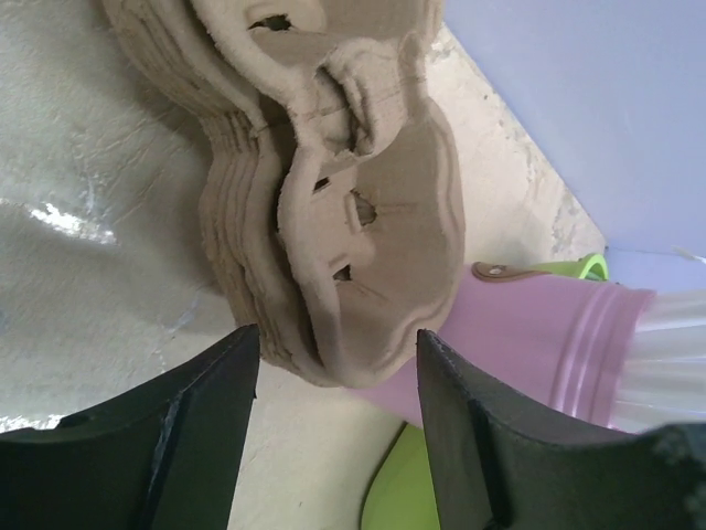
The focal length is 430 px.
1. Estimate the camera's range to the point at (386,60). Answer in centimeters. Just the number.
15.3
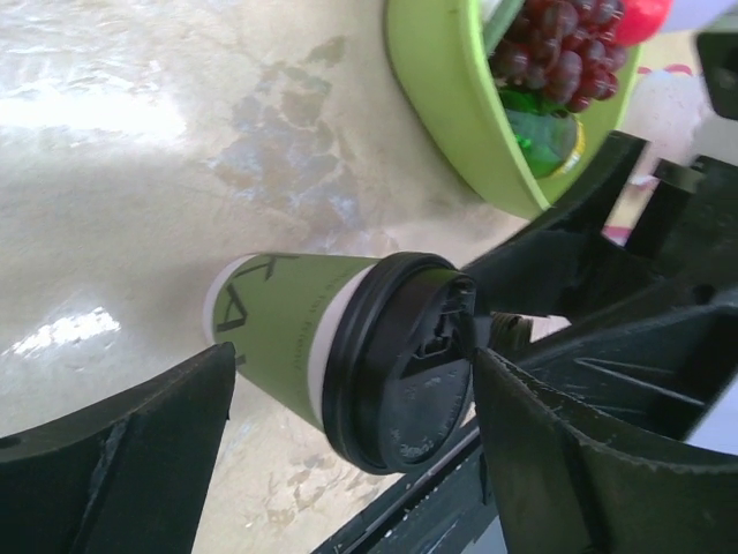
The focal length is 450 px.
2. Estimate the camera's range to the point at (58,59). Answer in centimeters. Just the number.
16.4
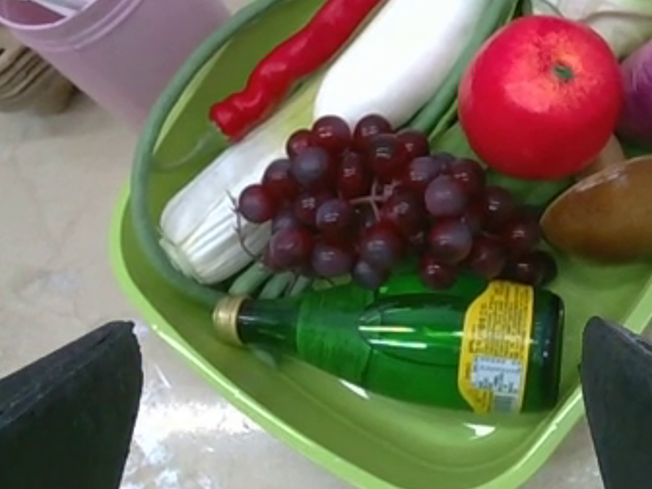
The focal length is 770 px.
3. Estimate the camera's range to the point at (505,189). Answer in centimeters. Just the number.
38.3
